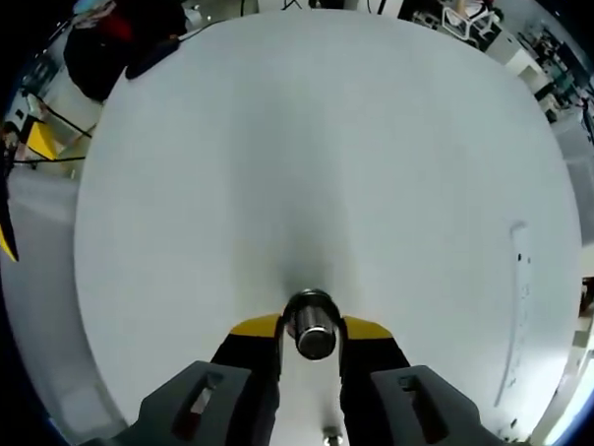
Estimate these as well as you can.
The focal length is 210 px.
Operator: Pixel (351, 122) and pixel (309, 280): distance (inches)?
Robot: 5.6 in
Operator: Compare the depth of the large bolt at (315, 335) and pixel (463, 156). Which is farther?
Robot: Pixel (463, 156)
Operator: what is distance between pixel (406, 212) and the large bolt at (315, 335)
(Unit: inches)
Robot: 5.0 in
